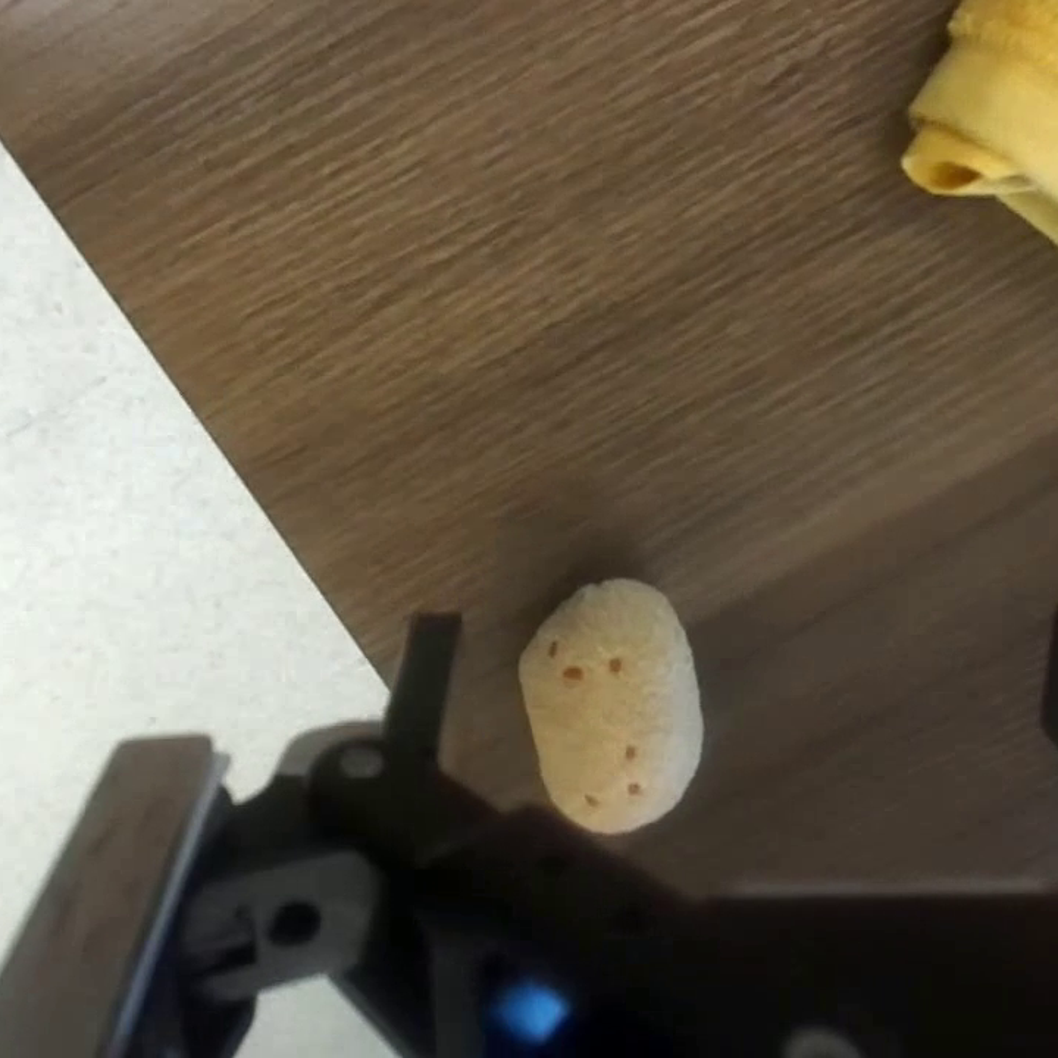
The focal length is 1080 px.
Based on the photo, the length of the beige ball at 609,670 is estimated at 5.4 cm.
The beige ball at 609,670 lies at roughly 22.6 cm from the camera.
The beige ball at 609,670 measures 3.7 cm across.
